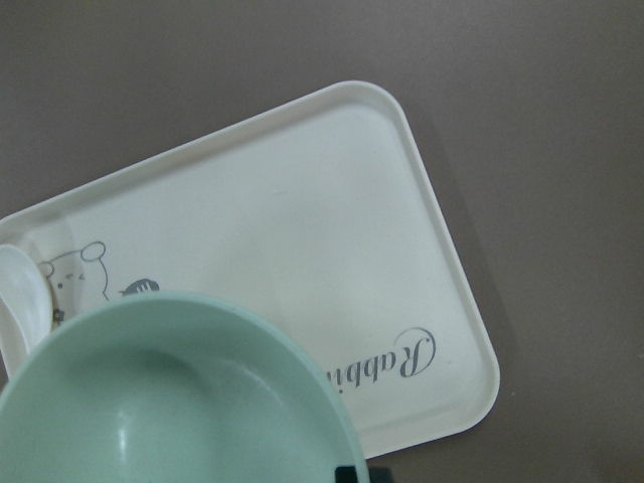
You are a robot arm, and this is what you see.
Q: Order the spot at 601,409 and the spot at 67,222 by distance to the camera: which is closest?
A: the spot at 601,409
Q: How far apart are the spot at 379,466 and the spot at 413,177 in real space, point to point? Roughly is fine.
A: 179 mm
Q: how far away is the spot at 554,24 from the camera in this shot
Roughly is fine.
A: 281 mm
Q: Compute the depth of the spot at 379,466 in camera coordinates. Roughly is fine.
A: 286 mm
